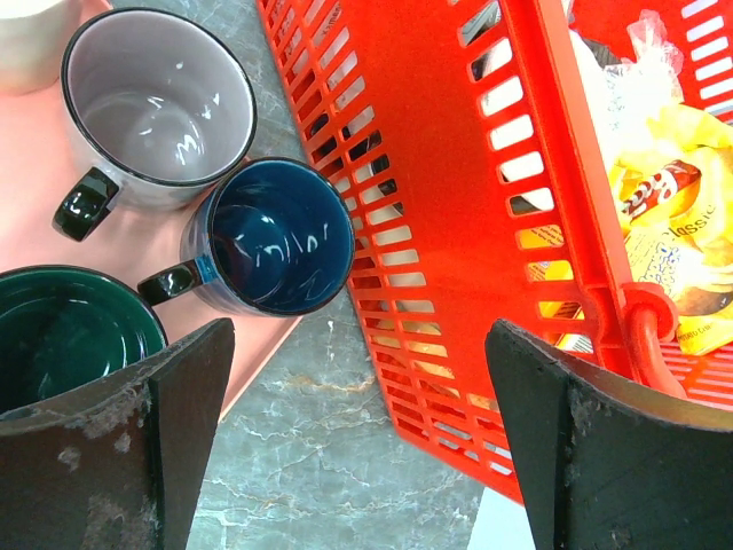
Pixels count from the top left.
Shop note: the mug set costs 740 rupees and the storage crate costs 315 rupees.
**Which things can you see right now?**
Mugs, a pink tray, a red basket, a yellow packet and other bags

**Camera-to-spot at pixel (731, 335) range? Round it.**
Approx. 36cm

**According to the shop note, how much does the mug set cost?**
740 rupees

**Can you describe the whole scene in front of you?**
I see several mugs in different colours on a pink tray, next to a red plastic basket with slotted sides. The basket holds a yellow packet and some other bags. Everything is on a grey, marble-patterned surface, with my dark gripper fingers at the bottom.

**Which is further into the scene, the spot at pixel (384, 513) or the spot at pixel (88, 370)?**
The spot at pixel (384, 513)

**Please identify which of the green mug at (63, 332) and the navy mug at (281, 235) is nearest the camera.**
The green mug

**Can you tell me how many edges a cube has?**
A cube has 12 edges.

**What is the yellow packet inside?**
The yellow packet is inside the red basket.

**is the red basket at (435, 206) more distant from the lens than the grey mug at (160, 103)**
No

